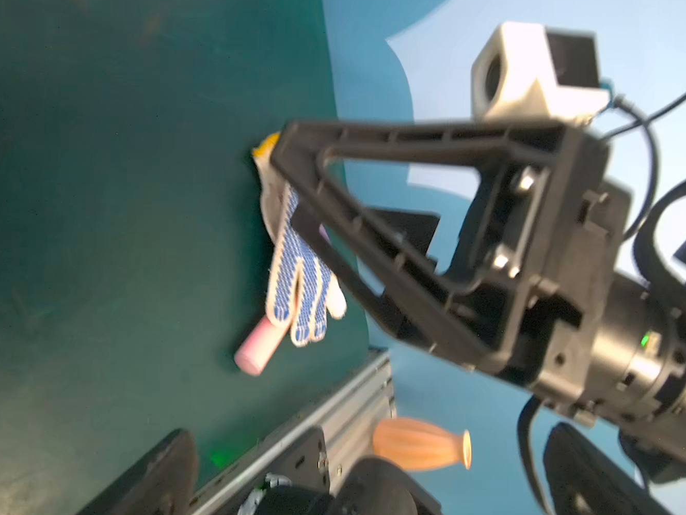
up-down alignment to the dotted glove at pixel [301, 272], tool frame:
Down 0.094 metres
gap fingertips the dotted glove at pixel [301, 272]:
0.242 metres
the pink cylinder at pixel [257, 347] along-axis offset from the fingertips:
0.159 metres
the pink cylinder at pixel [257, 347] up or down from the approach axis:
Down
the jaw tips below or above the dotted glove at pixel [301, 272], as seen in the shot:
Below
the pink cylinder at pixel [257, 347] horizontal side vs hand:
Left
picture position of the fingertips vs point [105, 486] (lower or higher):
Higher
